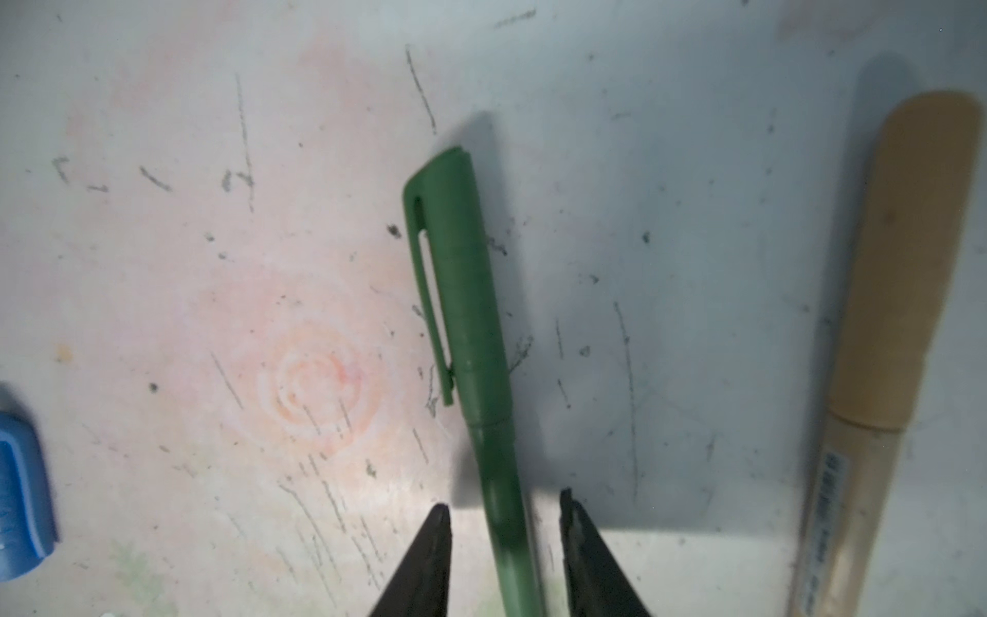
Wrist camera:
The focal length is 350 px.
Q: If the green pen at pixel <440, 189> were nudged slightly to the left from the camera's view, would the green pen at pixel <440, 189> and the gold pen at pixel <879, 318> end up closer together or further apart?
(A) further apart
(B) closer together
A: A
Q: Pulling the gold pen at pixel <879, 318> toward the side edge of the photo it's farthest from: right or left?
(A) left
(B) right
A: A
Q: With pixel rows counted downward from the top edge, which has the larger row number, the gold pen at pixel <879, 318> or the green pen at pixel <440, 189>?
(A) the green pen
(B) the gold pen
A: B
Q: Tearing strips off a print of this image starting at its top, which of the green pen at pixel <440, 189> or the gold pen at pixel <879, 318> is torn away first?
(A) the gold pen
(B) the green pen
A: B
